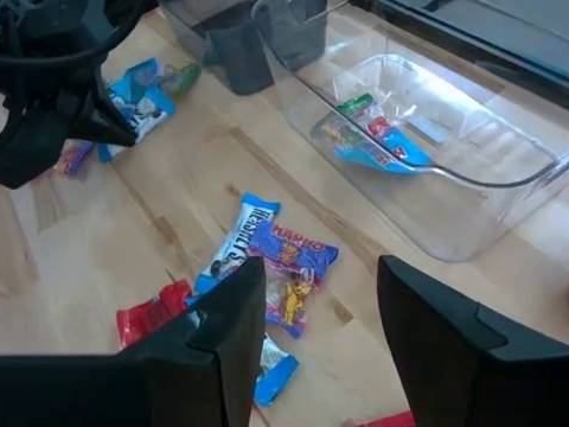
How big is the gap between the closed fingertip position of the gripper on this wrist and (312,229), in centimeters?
20.1

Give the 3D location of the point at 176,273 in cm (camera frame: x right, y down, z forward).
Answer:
(-8.5, 4.7, 30.8)

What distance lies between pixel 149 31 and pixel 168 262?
1.195 feet

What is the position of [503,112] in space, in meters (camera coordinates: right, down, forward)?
(0.201, -0.093, 0.345)

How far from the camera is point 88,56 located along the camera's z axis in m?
0.288

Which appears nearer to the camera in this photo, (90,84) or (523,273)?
(523,273)

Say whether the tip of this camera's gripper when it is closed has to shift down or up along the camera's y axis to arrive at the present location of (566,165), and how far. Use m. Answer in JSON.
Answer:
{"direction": "up", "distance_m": 0.042}

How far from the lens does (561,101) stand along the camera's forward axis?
13.24 inches

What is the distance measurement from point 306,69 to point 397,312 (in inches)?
15.02

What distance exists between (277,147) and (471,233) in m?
0.184

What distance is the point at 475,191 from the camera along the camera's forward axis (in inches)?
7.57

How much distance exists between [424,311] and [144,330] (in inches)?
9.88

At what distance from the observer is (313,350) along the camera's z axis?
0.258 m

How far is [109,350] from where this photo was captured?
281 mm

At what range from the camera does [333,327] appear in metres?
0.264

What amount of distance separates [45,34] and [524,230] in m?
0.375

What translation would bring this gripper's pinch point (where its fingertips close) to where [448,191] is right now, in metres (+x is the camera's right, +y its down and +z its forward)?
(0.081, -0.030, 0.111)

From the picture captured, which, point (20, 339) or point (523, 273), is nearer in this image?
point (523, 273)

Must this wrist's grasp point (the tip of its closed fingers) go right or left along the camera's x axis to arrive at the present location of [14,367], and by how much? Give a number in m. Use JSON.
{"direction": "left", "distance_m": 0.037}

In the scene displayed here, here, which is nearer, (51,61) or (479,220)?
(479,220)

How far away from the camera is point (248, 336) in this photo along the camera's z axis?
0.076 m

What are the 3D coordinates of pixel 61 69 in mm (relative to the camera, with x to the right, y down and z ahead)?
(-173, -111, 299)

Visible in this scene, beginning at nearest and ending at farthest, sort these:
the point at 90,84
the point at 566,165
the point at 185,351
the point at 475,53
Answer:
the point at 185,351, the point at 566,165, the point at 90,84, the point at 475,53

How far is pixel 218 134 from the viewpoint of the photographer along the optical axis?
38.8 cm

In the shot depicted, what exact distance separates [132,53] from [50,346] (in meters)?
0.368

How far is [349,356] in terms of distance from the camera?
252 millimetres

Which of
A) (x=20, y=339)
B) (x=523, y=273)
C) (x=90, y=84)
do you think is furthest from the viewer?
(x=90, y=84)
